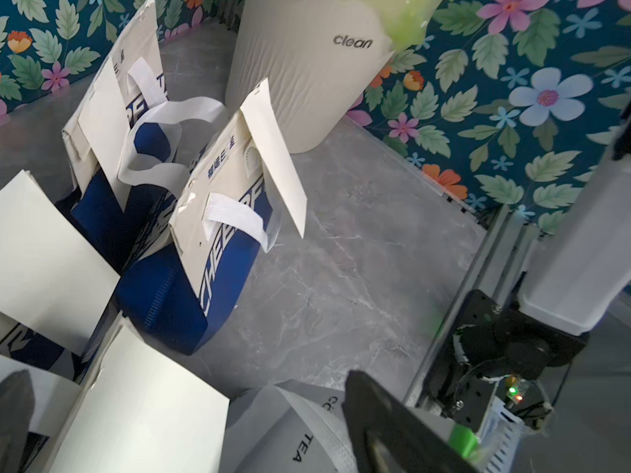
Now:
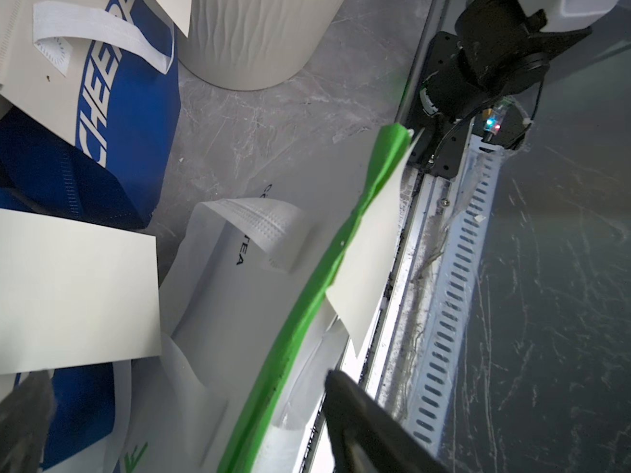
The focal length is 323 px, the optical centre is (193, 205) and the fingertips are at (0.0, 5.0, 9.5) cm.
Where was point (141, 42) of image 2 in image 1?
[260, 228]
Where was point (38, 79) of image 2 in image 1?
[195, 245]
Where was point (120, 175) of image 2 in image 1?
[209, 322]
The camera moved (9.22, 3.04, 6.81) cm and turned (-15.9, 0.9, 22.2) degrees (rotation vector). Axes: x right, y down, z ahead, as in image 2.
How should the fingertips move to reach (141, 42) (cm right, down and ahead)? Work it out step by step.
In image 1: (260, 228)
Lens distortion: small
With the camera's turn undone = (260, 228) rotated by (15.9, -0.9, -22.2) degrees = (243, 113)
Disparity in x = 243 - 141 = 102 px
Pixels from centre = 243 - 193 = 50 px
Depth = (focal length × move right - pixels from centre × move ahead) / disparity = (323 × 9.22 - 50 × 6.81) / 102 = (2978.06 - 340.5) / 102 = 2637.56 / 102 = 25.9 cm
Right of the camera ≈ -4.2 cm
Down from the camera ≈ -12.3 cm
Offset = (right, down, depth) - fingertips = (-4.2, -12.3, 25.9) - (0.0, 5.0, 9.5) = (-4.2, -17.3, 16.4) cm
Between the fingers? no
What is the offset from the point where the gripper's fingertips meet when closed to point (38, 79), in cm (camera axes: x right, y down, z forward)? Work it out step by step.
In image 1: (195, 245)
Lens distortion: small
With the camera's turn undone = (195, 245) rotated by (15.9, -0.9, -22.2) degrees = (188, 154)
Disparity in x = 188 - 38 = 150 px
Pixels from centre = 188 - 193 = -5 px
Depth = (focal length × move right - pixels from centre × move ahead) / disparity = (323 × 9.22 - (-5) × 6.81) / 150 = (2978.06 - (-34.05)) / 150 = 3012.11 / 150 = 20.1 cm
Right of the camera ≈ -9.7 cm
Down from the camera ≈ -7.4 cm
Offset = (right, down, depth) - fingertips = (-9.7, -7.4, 20.1) - (0.0, 5.0, 9.5) = (-9.7, -12.4, 10.6) cm
Between the fingers? no
